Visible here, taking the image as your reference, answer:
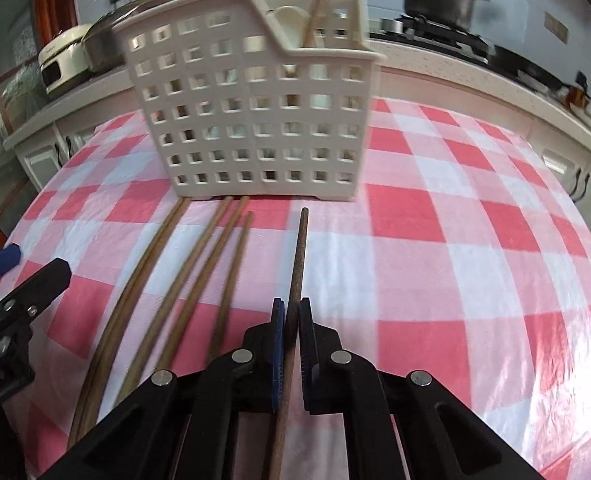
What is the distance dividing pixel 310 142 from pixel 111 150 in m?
0.318

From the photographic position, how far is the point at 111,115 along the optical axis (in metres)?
0.400

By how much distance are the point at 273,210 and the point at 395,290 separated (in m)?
0.100

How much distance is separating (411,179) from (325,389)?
0.197 metres

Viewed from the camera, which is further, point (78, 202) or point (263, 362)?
point (78, 202)

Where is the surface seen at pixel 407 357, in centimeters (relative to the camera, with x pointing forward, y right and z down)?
(11.3, 5.8, 6.0)

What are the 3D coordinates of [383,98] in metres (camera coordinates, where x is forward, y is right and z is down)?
(0.345, 0.139, -0.225)

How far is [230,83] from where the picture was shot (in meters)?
0.119

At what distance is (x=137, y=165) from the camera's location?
0.799 feet

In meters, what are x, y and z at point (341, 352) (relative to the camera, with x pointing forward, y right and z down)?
(0.076, 0.015, 0.036)

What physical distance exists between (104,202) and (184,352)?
0.617 feet

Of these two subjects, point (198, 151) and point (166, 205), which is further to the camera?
point (166, 205)

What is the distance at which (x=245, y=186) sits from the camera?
17.9cm

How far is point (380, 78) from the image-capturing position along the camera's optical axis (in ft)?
1.062

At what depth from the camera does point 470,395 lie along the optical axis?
94 mm

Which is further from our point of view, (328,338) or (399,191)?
(399,191)

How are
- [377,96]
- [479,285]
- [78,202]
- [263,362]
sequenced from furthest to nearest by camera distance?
[377,96] > [78,202] > [479,285] > [263,362]

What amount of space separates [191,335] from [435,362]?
0.132 meters

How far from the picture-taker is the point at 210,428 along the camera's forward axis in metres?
0.045

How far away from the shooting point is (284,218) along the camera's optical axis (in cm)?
17.7

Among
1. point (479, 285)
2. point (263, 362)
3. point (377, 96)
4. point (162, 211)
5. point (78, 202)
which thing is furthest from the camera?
point (377, 96)

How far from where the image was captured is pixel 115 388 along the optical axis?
9.9 cm
